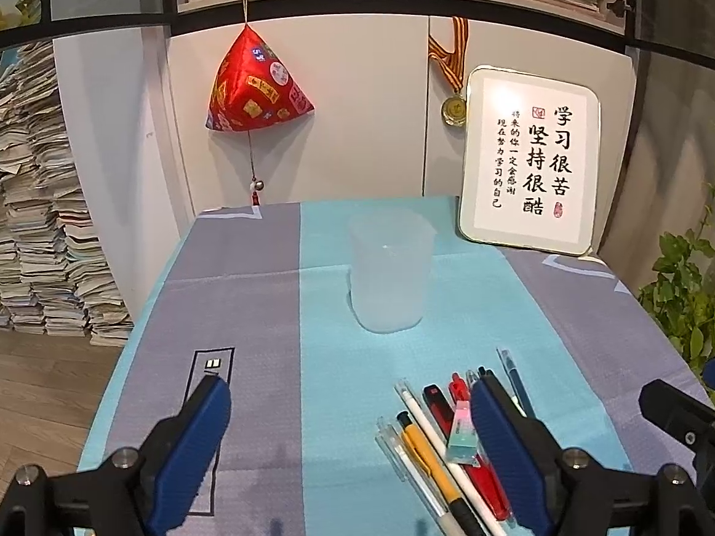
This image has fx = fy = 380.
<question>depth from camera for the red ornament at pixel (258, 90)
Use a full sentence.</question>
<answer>The distance between the lens and the red ornament at pixel (258, 90) is 53.9 centimetres.</answer>
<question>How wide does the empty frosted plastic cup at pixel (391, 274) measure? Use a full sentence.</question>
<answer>From the image, the width of the empty frosted plastic cup at pixel (391, 274) is estimated at 7.2 centimetres.</answer>
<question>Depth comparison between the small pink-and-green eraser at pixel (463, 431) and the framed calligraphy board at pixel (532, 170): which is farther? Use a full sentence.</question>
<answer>Comparing how far the small pink-and-green eraser at pixel (463, 431) and the framed calligraphy board at pixel (532, 170) are from the camera, the farther is the framed calligraphy board.</answer>
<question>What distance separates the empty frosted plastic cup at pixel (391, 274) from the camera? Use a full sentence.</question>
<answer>The empty frosted plastic cup at pixel (391, 274) sits 31.3 centimetres from the camera.</answer>
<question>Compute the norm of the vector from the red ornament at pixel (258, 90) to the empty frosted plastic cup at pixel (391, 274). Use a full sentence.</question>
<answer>The 3D distance between the red ornament at pixel (258, 90) and the empty frosted plastic cup at pixel (391, 274) comes to 42.1 centimetres.</answer>
